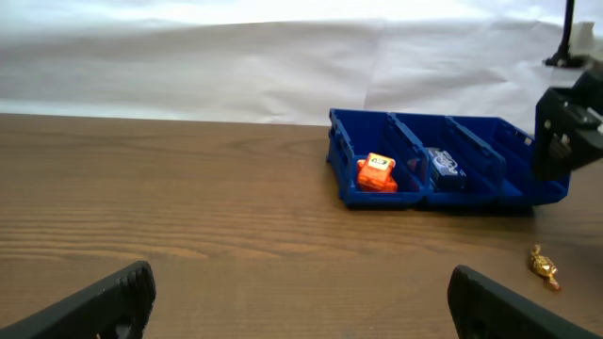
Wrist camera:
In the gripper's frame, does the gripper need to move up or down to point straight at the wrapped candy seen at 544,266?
down
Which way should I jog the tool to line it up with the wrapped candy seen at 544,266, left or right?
right
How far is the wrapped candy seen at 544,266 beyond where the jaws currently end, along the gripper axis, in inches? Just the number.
7.4
